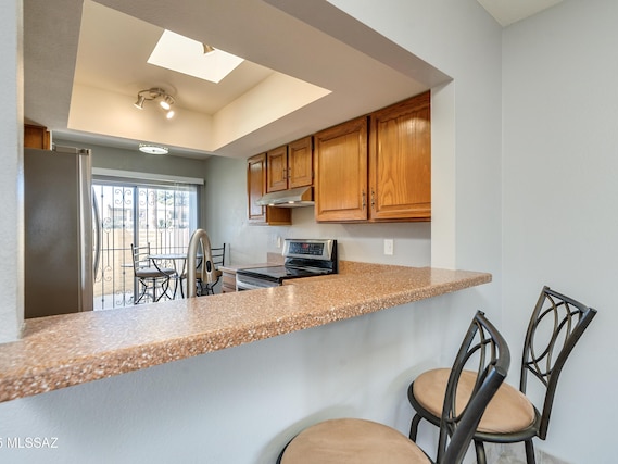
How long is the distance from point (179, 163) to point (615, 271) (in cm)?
512

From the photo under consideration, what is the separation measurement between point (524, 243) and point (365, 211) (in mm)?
988

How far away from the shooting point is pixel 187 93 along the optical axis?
2776 mm

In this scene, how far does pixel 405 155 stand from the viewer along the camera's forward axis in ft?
6.48

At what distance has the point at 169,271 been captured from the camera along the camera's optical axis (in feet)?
13.7

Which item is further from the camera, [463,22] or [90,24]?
[90,24]

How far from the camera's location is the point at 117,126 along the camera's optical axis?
2.64 metres

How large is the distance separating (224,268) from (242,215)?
97cm

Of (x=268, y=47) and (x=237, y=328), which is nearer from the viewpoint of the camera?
(x=237, y=328)

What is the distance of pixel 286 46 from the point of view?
147cm

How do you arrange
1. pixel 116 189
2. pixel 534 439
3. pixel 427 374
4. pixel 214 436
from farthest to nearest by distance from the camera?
pixel 116 189 → pixel 534 439 → pixel 427 374 → pixel 214 436

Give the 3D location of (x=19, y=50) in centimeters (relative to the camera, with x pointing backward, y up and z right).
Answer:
(-60, 35, -56)

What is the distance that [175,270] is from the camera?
14.3 feet

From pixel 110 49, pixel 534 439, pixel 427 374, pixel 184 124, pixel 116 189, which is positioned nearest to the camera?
pixel 427 374

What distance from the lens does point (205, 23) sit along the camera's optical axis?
1.30 meters

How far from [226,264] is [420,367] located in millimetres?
3593

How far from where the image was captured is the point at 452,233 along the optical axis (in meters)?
1.55

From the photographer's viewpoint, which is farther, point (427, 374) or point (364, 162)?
point (364, 162)

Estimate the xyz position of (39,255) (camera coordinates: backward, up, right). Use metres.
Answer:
(-1.44, -0.11, -1.25)

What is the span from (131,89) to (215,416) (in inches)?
111

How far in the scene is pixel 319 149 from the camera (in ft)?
8.59

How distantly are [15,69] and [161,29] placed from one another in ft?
5.87

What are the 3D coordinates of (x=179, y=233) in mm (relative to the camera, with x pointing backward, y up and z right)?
(-5027, -19, -2102)
